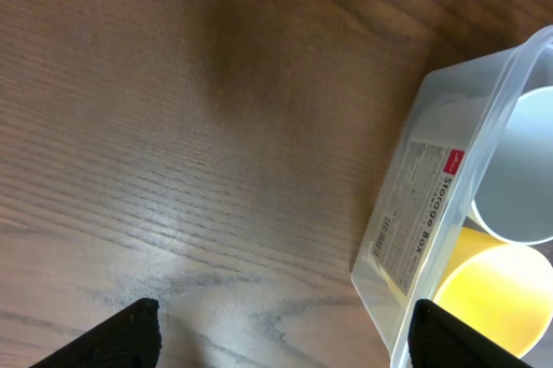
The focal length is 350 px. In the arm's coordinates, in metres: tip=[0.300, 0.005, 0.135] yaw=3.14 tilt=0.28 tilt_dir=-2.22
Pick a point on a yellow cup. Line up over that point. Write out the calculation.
Yellow cup: at (498, 283)
Where the gripper would land: (241, 193)
Offset right in the picture: about 0.145 m
Offset up in the picture: about -0.043 m
Picture right, in the arm's axes = (cos(yaw), sin(yaw)) = (cos(3.14), sin(3.14)) = (-1.000, 0.002)
Picture up, in the arm's axes = (-sin(yaw), cos(yaw)) = (-0.002, -1.000)
Move = offset right * picture right + offset up * picture up = 0.145 * (-1.000, 0.002) + (-0.043) * (-0.002, -1.000) = (-0.145, 0.043) m
Goal = tip + move = (0.300, 0.005) + (-0.145, 0.043) = (0.155, 0.048) m
Length of the move = sqrt((-0.145)^2 + 0.043^2) = 0.151 m
Lined up before moving (within 0.02 m)? 0.151 >= 0.02, so no
